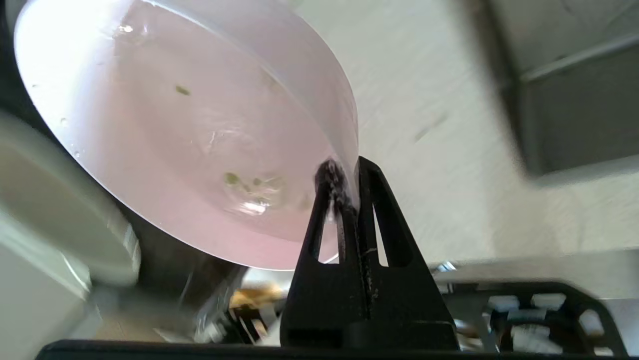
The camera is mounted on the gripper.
From the camera, how far is the point at <588, 277>?
a: 52 centimeters
b: 36 centimeters
b
Find the distance between the point at <346, 62> and the camera.
a: 127 centimeters
b: 30 centimeters
c: 62 centimeters
b
Find the depth of the point at <598, 305>.
a: 25 centimeters
b: 37 centimeters
b
Depth estimate for the point at <580, 296>, please.
a: 72 centimeters
b: 38 centimeters
b
So how far away from us is the point at <502, 328> in this picture?
a: 42 centimeters
b: 22 centimeters
a
How far away from the viewer does the point at <608, 316> sit?
a: 37 centimeters
b: 14 centimeters
c: 59 centimeters
d: 23 centimeters
a
Say how far the point at <580, 296> is from the point at <502, 328>.
a: 19 centimeters
b: 5 centimeters
c: 10 centimeters
d: 3 centimeters
c
Can you tell if the point at <518, 309> is more than 18 centimeters away from the camera?
a: No
b: Yes
b
